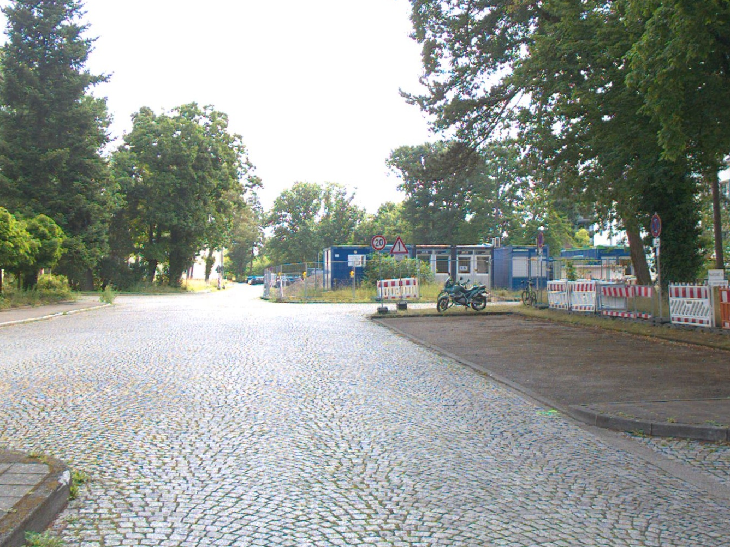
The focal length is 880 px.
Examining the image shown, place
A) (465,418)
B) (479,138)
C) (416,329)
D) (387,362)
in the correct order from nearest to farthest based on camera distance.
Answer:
(465,418) < (387,362) < (416,329) < (479,138)

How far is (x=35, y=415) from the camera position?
30.0ft

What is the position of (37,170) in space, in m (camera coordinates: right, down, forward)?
(-16.69, -5.01, 44.28)

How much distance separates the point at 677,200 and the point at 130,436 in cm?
2650

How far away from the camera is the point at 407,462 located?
7597 millimetres

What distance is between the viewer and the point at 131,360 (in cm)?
1539

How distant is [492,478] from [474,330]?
1873cm

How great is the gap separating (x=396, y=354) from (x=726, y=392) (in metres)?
7.70

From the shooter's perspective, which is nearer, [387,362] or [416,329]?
[387,362]

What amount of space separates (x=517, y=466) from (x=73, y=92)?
4189cm

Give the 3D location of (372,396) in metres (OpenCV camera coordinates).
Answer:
(0.09, 1.56, 11.76)

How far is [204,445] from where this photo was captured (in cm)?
784

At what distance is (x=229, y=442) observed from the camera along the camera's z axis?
26.6ft

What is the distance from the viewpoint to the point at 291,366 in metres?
15.3

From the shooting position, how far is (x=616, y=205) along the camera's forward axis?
110 feet

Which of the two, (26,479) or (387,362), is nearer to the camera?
(26,479)

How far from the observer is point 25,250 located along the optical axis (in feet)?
121

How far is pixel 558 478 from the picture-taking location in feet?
23.7

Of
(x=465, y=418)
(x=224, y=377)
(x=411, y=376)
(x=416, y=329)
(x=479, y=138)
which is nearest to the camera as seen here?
(x=465, y=418)

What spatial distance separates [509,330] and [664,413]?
14.9 meters

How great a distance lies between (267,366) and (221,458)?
8.10m

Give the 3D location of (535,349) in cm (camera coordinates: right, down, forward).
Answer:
(362, 153, 1884)
